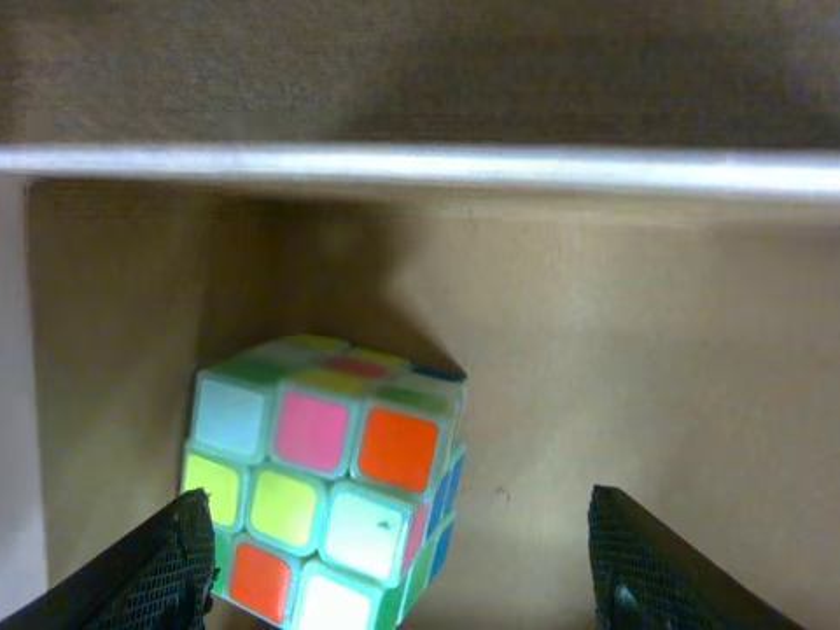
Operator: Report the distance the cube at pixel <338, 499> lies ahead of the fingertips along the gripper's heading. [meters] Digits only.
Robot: 0.022
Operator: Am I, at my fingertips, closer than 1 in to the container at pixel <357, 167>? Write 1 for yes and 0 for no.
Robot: 0
